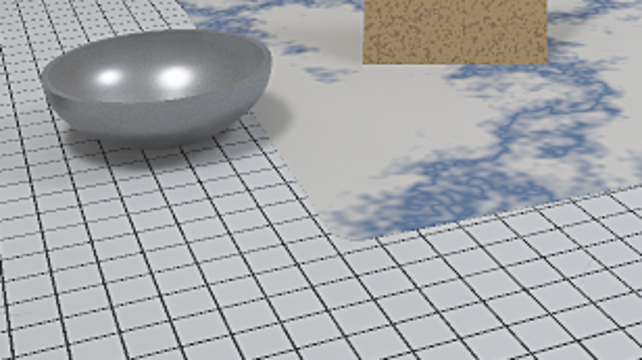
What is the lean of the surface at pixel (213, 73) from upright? around 43 deg
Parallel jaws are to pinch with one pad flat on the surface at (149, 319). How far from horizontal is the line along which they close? around 90 deg
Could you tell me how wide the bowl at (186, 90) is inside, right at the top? around 0.094 m
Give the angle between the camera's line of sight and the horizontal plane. around 26 deg
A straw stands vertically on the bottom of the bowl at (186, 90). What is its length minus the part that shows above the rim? around 0.029 m
